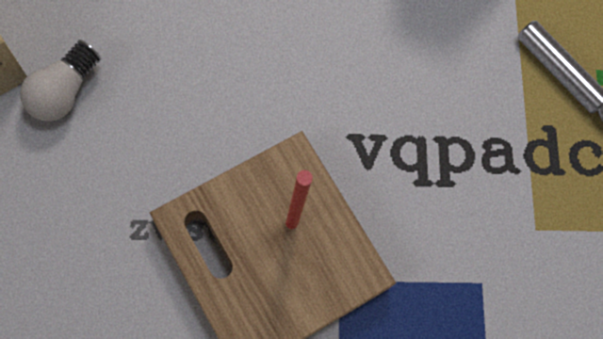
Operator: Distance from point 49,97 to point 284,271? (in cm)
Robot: approximately 11 centimetres
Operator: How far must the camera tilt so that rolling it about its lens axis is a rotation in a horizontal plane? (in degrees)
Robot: approximately 17 deg
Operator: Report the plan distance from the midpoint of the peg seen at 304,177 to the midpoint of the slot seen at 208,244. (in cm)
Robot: approximately 3 centimetres
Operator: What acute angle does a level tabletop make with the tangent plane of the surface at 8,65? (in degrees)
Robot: approximately 90 deg
